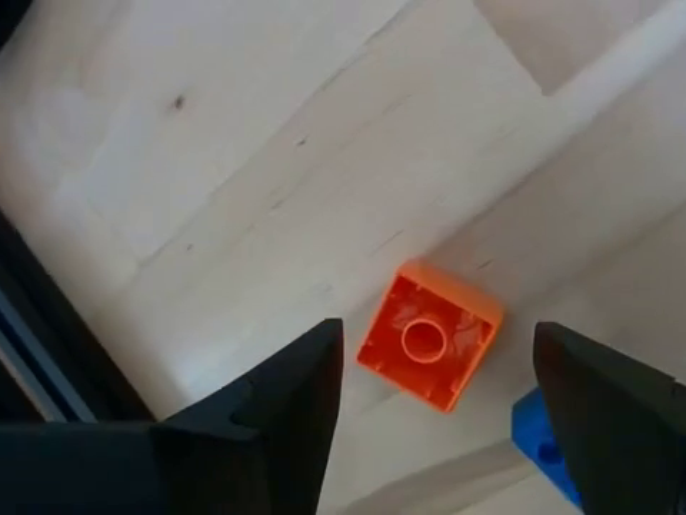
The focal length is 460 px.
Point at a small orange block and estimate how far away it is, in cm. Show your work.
Location: (436, 321)
Edges: (379, 307), (479, 361)
Size in pixels = sqrt((479 - 379)^2 + (361 - 307)^2) = 114 px
Actual size: about 3.2 cm
Distance from the camera = focal length * actual size / size in pixels = 460 * 3.2 / 114 = 12.9 cm
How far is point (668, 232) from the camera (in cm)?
12.7
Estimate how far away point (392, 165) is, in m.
0.145
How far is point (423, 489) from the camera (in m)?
0.163
